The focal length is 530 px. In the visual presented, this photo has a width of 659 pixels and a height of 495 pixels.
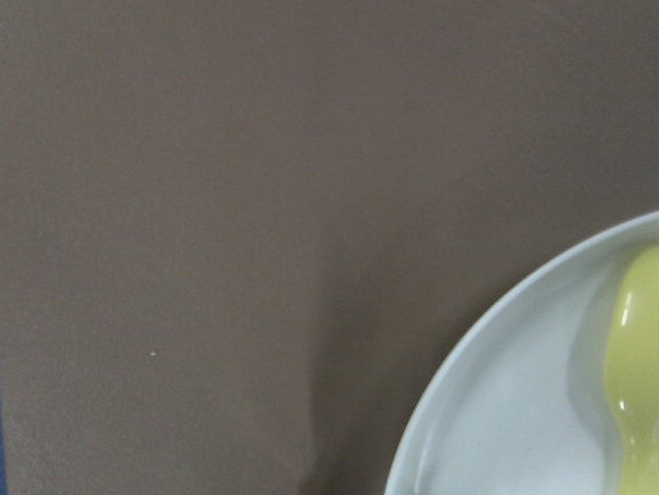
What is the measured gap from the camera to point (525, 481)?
15.9cm

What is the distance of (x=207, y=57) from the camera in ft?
0.483

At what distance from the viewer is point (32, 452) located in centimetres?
15.5

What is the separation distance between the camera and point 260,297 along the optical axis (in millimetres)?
154

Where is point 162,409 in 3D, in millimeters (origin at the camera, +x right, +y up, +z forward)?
(-50, -48, 156)

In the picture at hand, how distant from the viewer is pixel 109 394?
0.154 metres

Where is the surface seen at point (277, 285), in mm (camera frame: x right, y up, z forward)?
(-15, -11, 154)

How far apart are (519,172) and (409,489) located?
3.92 inches

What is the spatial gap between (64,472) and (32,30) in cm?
12.8

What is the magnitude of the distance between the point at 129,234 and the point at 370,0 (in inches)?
3.74

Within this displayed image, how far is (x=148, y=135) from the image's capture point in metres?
0.148

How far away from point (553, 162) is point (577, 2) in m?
0.045

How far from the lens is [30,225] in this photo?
5.85 inches

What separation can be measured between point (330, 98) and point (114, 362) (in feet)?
0.325

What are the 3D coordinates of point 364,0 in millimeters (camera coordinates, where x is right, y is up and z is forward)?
(10, 69, 148)

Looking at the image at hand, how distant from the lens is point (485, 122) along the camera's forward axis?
0.153 metres

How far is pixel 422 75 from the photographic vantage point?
151mm

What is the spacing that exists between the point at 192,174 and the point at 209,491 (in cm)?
9.5
